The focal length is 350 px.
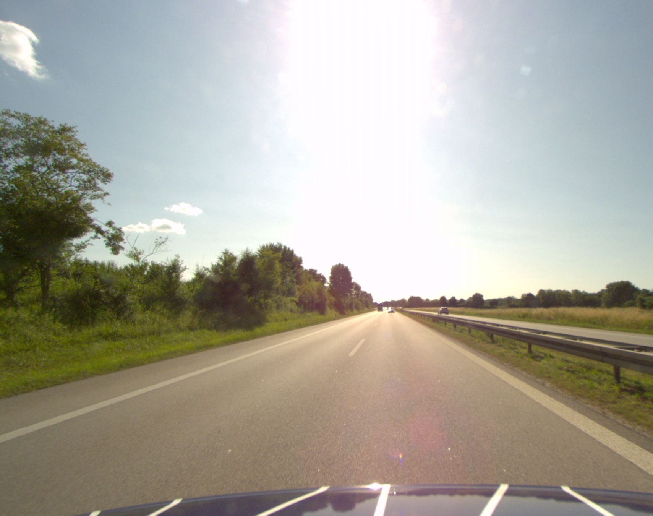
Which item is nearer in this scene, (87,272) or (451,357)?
(451,357)

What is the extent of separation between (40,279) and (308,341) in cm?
1058

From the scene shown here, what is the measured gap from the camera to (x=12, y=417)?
258 inches

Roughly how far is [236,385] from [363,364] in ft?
11.8

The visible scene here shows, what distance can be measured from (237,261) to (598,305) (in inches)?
1553

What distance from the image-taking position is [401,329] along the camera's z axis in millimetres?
23475

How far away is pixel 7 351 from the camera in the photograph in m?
12.2

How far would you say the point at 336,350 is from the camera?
13428 mm

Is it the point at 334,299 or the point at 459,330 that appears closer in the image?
the point at 459,330

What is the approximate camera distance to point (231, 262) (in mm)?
28805

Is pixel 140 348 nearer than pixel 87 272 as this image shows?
Yes

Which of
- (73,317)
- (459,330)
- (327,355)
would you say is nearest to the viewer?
(327,355)

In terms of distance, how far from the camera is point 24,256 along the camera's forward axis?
13.9 metres

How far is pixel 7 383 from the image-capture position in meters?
10.3

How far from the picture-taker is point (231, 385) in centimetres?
795

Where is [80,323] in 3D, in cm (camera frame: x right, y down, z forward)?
(-973, 281, 1591)

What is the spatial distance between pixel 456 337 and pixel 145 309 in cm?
1628

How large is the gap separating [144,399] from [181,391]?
70cm

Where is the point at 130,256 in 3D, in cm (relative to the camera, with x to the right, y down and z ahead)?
(-963, 12, 1998)

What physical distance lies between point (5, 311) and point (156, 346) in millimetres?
4890

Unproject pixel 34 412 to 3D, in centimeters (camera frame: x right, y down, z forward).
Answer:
(-501, 277, 676)

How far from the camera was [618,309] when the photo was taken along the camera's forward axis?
92.9 ft

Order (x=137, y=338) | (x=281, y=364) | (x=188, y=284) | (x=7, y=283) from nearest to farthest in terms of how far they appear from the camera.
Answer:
(x=281, y=364)
(x=7, y=283)
(x=137, y=338)
(x=188, y=284)
